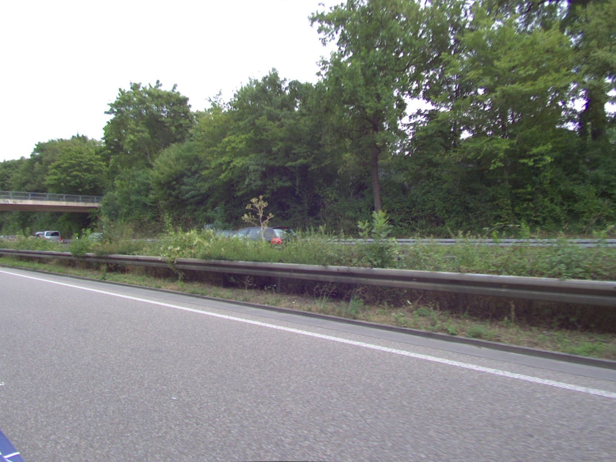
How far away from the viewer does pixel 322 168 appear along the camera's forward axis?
2880 centimetres

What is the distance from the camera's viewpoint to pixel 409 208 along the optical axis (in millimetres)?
25545

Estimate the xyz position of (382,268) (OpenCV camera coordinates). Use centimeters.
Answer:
(128, 63, 670)

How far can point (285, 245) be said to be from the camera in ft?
32.1

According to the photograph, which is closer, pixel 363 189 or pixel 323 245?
pixel 323 245

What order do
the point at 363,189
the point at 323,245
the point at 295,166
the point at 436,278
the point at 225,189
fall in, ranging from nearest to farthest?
1. the point at 436,278
2. the point at 323,245
3. the point at 295,166
4. the point at 363,189
5. the point at 225,189

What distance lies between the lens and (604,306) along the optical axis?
538 centimetres

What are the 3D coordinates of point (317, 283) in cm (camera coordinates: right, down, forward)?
(19, 102, 774)

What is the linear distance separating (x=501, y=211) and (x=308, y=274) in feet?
56.0

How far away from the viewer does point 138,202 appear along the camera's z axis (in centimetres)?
4728

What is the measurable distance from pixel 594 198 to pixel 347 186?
15638 mm

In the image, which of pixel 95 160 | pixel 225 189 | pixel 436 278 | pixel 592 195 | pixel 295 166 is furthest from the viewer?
pixel 95 160

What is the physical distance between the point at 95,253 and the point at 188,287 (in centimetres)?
613

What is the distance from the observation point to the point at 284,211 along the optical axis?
1332 inches

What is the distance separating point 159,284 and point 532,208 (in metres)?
19.4

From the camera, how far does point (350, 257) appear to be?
25.4ft

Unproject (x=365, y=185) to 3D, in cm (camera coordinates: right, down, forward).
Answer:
(483, -375, 3272)

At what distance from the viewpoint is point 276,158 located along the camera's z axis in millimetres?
31710

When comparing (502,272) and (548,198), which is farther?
(548,198)

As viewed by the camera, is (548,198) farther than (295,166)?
No

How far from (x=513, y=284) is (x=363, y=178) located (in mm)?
27882

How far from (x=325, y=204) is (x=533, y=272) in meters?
24.1

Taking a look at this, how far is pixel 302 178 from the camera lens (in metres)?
29.3
